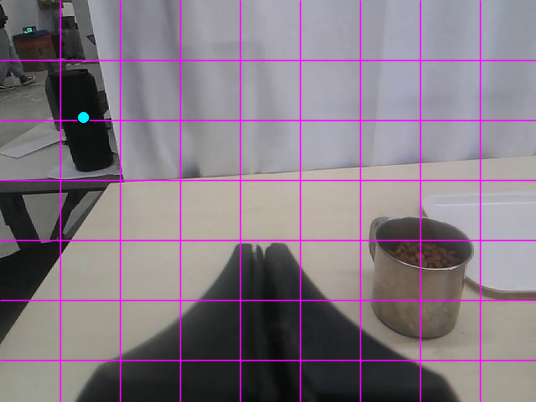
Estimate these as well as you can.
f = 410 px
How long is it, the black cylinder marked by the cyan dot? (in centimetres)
The maximum extent of the black cylinder marked by the cyan dot is roughly 18.5 cm.
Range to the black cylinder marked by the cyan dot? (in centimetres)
The camera sees the black cylinder marked by the cyan dot at a depth of 74.4 cm.
